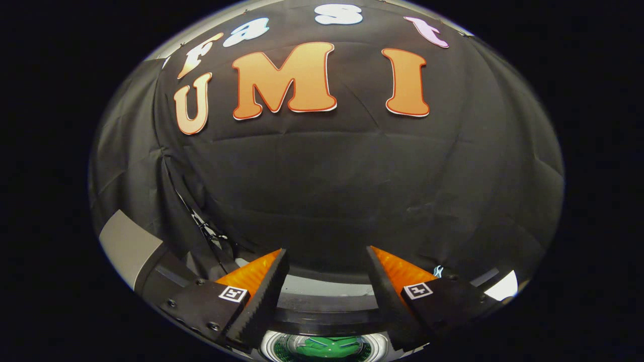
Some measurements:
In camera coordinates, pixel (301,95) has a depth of 439 millimetres.
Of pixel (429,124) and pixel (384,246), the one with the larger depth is pixel (384,246).
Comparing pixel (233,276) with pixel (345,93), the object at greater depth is pixel (345,93).
